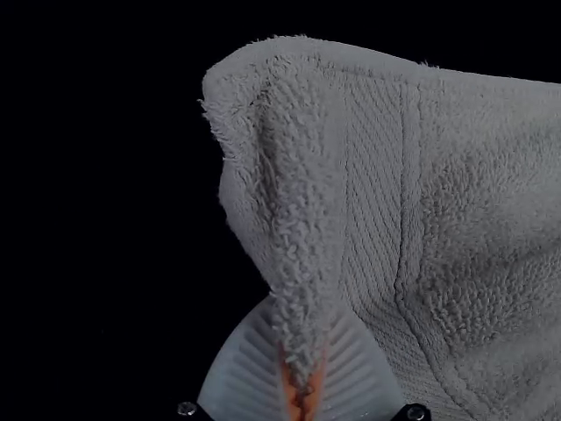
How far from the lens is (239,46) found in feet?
0.67
